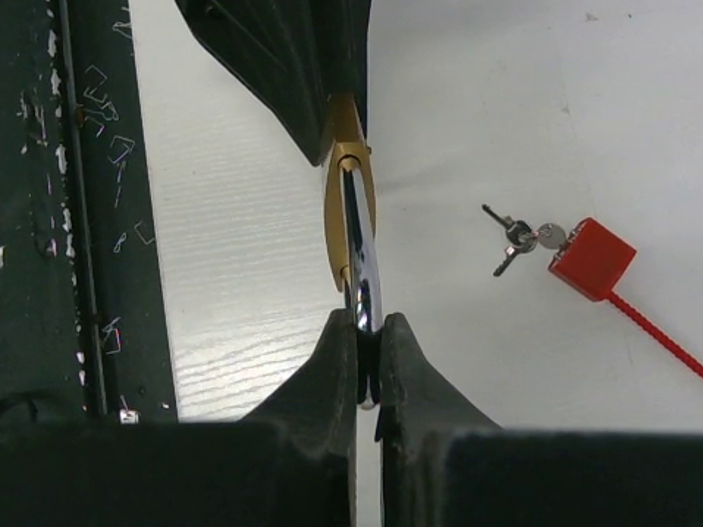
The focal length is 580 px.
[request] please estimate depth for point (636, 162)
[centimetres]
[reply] Point (636, 162) sits about 31.6 cm away.
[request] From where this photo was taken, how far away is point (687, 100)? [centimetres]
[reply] Close to 32.1 cm.
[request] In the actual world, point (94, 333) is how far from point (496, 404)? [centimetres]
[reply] Approximately 21.9 cm.
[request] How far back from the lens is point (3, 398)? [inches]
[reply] Its depth is about 11.7 in.
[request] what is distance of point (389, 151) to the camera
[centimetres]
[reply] Around 31.9 cm.
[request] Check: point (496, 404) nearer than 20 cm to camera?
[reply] no
